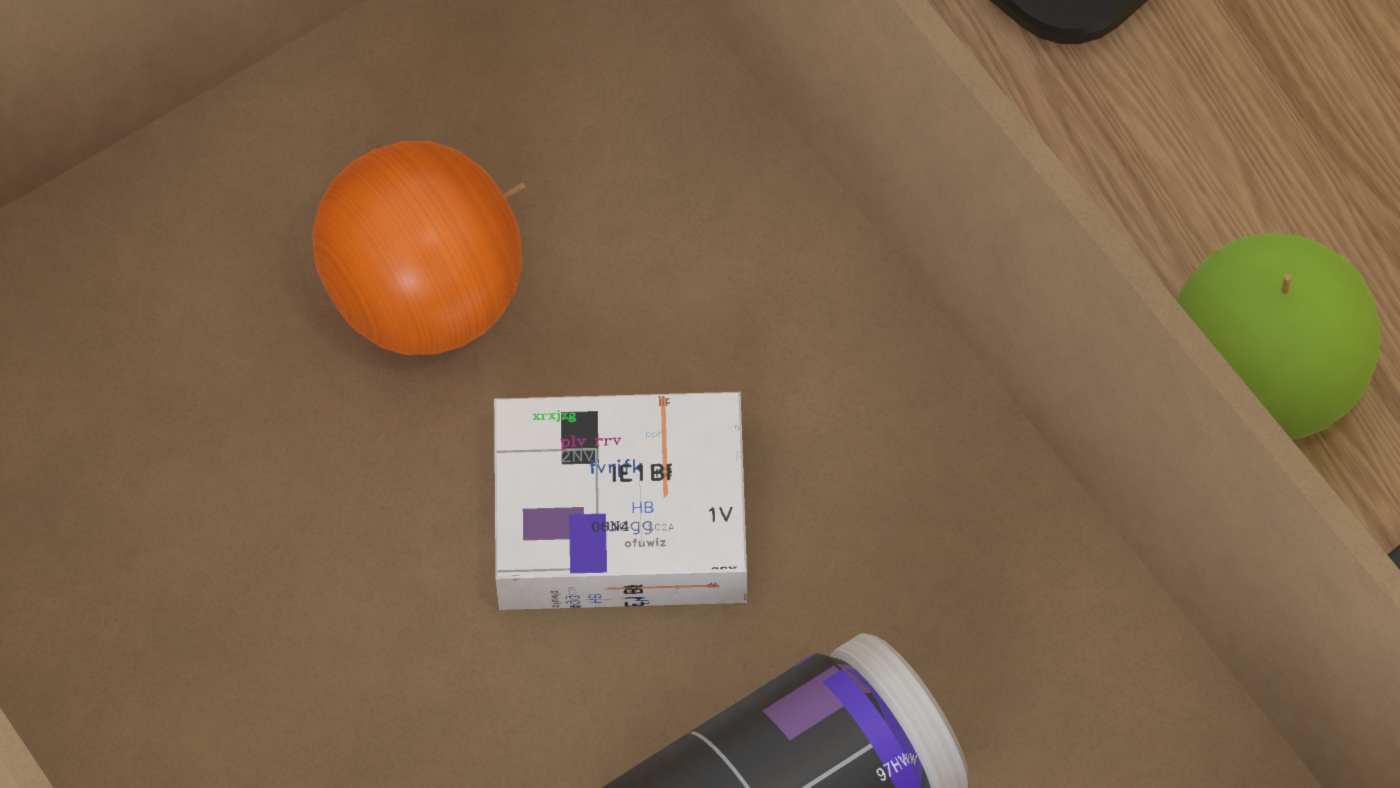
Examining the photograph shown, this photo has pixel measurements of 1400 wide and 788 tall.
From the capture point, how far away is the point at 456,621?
5.390 ft

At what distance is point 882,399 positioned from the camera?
1.682m

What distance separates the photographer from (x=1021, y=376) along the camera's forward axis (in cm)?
165.8

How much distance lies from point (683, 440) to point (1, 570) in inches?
9.82

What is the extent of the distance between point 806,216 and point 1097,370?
174 millimetres

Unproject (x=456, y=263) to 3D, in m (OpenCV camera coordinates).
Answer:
(-0.086, -0.046, 1.634)

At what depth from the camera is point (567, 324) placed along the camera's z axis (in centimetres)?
169.7

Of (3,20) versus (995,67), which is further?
(995,67)

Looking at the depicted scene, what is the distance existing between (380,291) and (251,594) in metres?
0.119

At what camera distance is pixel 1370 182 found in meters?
1.727

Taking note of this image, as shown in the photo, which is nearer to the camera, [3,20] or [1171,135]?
[3,20]

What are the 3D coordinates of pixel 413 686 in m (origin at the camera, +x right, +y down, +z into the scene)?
(-0.101, 0.104, 1.632)

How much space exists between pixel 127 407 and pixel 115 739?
5.17 inches

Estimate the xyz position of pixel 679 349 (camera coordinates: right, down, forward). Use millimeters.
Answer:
(-8, -16, 1692)

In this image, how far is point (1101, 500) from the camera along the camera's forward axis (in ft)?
5.426

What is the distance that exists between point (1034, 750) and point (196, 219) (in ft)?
1.225

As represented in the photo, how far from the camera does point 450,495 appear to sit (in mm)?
1666

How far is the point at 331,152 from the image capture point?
68.16 inches

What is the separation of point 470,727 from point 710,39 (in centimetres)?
29.5

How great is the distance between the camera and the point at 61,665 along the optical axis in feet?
5.370
